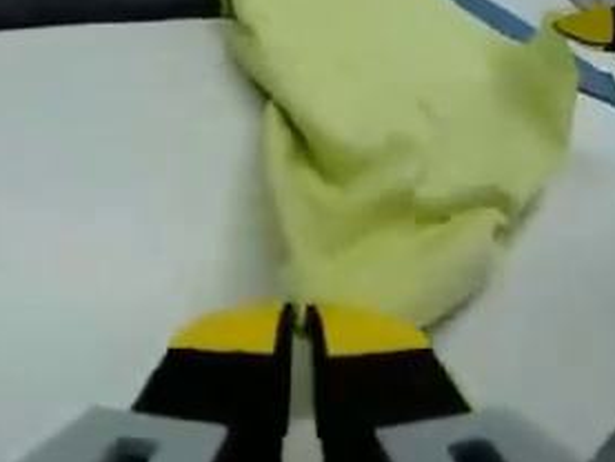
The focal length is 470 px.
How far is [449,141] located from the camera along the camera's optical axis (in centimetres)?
23.2

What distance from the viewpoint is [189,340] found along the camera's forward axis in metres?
0.099

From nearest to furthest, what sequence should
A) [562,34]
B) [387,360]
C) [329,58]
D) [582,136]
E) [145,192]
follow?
1. [387,360]
2. [145,192]
3. [329,58]
4. [562,34]
5. [582,136]

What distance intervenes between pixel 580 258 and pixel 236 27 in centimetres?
27.8

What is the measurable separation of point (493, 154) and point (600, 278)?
0.459 feet

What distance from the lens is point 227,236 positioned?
188 millimetres

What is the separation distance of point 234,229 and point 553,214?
0.235 m

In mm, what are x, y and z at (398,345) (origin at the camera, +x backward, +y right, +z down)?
(-96, 19, 25)

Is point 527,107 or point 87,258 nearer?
point 87,258

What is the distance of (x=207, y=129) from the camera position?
210mm

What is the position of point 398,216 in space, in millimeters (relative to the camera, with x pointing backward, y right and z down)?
(-199, 39, -5)

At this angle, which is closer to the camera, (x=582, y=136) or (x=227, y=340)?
(x=227, y=340)

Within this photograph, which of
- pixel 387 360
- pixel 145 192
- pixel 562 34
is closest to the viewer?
pixel 387 360

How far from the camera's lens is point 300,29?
0.848 feet

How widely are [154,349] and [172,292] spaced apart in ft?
0.077

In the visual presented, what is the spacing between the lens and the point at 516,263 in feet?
0.846

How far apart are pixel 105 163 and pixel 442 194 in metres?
0.155

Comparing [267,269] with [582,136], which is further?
[582,136]

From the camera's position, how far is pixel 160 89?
209 mm

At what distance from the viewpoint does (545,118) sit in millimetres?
305

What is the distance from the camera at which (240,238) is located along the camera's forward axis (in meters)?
0.190

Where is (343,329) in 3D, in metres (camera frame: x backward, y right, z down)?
(-0.103, 0.008, 0.022)

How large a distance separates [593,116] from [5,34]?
56.0cm
